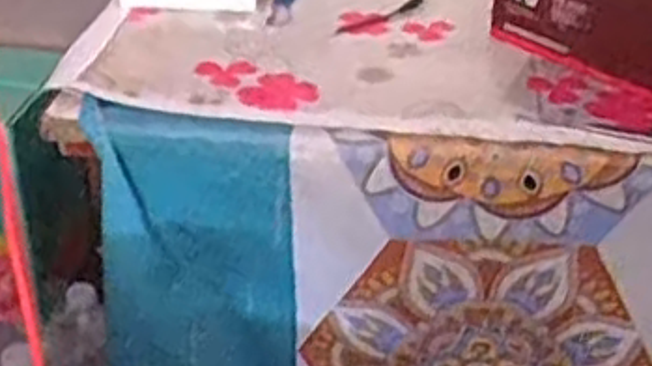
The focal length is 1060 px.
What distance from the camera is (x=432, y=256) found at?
0.852 m

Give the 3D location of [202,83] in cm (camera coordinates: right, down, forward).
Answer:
(-10.1, -8.1, 86.9)

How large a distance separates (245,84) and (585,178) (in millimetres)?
279

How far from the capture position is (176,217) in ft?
2.861

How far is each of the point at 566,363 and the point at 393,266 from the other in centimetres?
18.2

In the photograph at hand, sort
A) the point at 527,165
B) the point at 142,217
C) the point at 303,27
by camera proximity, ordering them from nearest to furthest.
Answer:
the point at 527,165
the point at 142,217
the point at 303,27

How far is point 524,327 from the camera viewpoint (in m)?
0.884

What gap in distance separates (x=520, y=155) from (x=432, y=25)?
222mm

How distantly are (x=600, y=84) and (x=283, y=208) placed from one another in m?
0.272

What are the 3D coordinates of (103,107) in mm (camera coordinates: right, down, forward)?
(-174, -59, 831)

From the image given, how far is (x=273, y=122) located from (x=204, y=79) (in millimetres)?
91

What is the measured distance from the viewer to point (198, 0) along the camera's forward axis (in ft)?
3.228

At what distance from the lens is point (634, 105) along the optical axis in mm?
842

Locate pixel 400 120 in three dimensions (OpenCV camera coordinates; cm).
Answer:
(5.8, -4.8, 82.9)

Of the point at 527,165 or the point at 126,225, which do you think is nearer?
the point at 527,165

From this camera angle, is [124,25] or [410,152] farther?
[124,25]

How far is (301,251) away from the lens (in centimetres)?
85.6

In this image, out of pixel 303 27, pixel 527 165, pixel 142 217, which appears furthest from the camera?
pixel 303 27

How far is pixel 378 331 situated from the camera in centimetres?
89.6

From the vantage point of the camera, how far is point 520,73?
888mm

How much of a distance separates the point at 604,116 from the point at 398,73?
0.177m

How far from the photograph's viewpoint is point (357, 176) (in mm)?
815
